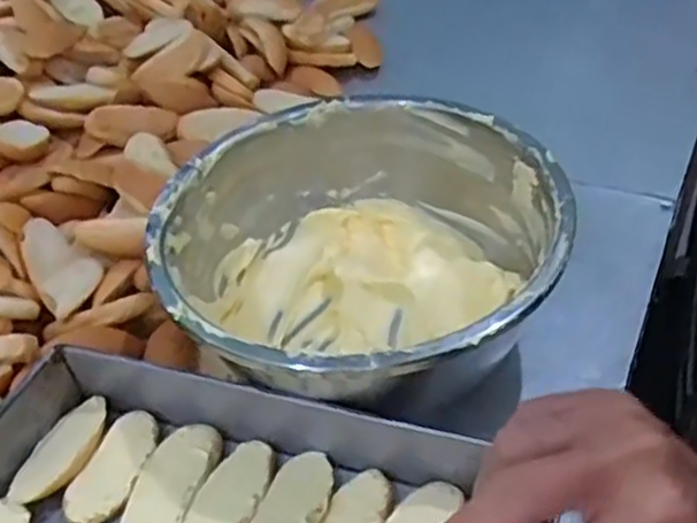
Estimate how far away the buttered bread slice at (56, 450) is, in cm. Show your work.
Opposite edges: (104, 398), (14, 502)
Real size ≈ 9.4 cm
Size in pixels = √((104 - 14)² + (502 - 398)²) = 138 px
Focal length ≈ 790 px
Distance from the camera = focal length · real size / size in pixels = 790 · 9.4 / 138 = 53.8 cm
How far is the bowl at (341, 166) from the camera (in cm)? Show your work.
Opposite edges: (145, 248), (572, 248)
Real size ≈ 31.5 cm
Size in pixels = 572 - 145 = 427 px
Distance from the camera = focal length · real size / size in pixels = 790 · 31.5 / 427 = 58.3 cm
